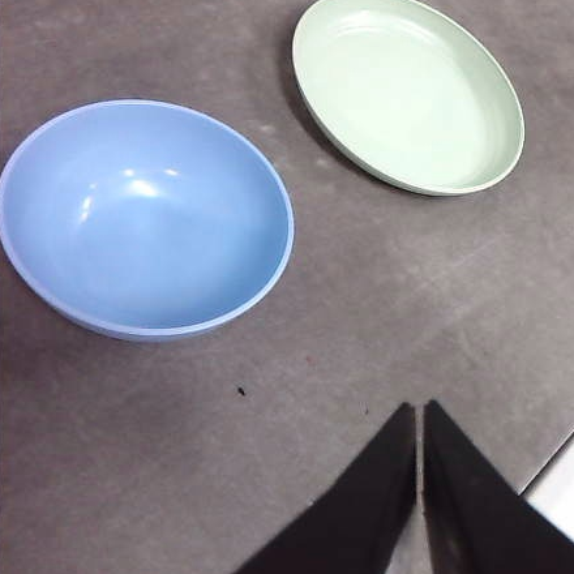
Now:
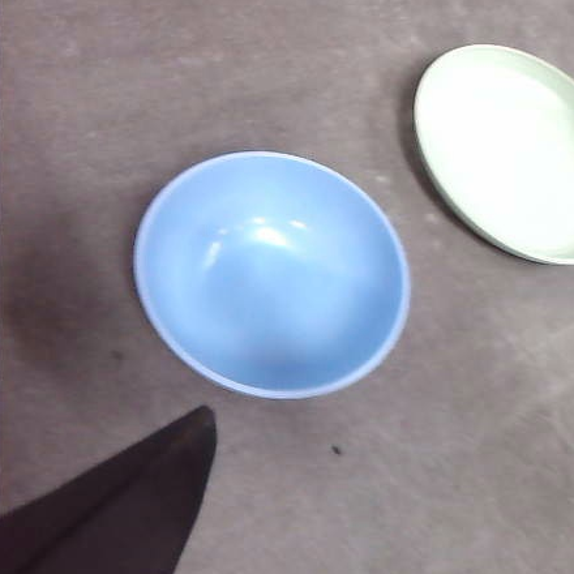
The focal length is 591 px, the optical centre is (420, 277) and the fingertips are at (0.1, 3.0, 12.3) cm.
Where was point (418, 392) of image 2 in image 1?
[322, 328]
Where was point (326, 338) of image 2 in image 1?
[210, 280]
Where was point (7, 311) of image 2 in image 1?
out of view
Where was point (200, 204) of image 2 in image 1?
[62, 158]
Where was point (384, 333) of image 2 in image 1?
[272, 268]
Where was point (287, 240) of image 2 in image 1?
[161, 191]
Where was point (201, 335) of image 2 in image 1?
[80, 289]
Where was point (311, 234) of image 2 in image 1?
[185, 181]
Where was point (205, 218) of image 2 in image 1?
[69, 174]
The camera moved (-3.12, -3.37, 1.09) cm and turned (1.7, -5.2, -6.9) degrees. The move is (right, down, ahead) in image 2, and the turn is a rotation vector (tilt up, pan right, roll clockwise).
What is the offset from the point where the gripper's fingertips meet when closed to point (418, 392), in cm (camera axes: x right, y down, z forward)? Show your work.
Match in image 1: (322, 328)
Lens distortion: small
With the camera's turn undone = (322, 328) rotated by (-1.7, 5.2, 6.9) degrees = (370, 336)
Disparity in y = 336 - 392 = -56 px
Pixels from centre = 336 - 277 = 59 px
Depth = (focal length × move down - pixels from centre × move ahead) / disparity = (591 × (-3.37) - 59 × 1.09) / (-56) = (-1991.67 - 64.31) / (-56) = -2055.98 / (-56) = 36.7 cm
Right of the camera = (x - centre x) × depth / focal length = (418 - 420) × 36.7 / 591 = -0.1 cm
Down from the camera = (y - centre y) × depth / focal length = (392 - 277) × 36.7 / 591 = 7.1 cm
From the fingertips = (right, down, depth) - fingertips = (-0.1, 7.1, 36.7) - (0.1, 3.0, 12.3) = (-0.2, 4.1, 24.4) cm
Is that point where the fingertips would close? no
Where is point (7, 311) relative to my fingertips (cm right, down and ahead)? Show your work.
Match in image 1: out of view, so can't triangulate
Depth ≈ 29.2 cm
Right of the camera = (x - centre x) × depth / focal length = (7 - 420) × 29.2 / 591 = -20.4 cm
Down from the camera = (y - centre y) × depth / focal length = (311 - 277) × 29.2 / 591 = 1.7 cm
From the fingertips = (right, down, depth) - fingertips = (-20.4, 1.7, 29.2) - (0.1, 3.0, 12.3) = (-20.5, -1.3, 16.9) cm
Is that point where the fingertips would close? no
